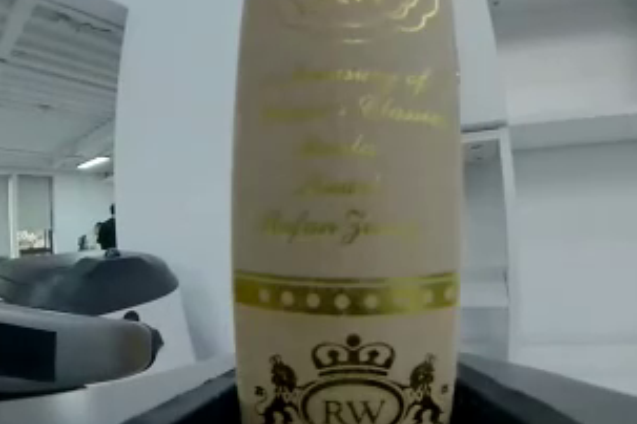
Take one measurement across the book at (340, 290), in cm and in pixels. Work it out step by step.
Physical span ≈ 4.9 cm
Edge pixels: (232, 290), (459, 290)
Apparent span = 459 − 232 = 227 px
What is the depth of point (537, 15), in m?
0.606
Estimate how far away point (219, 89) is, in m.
0.999
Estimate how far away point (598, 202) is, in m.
0.561
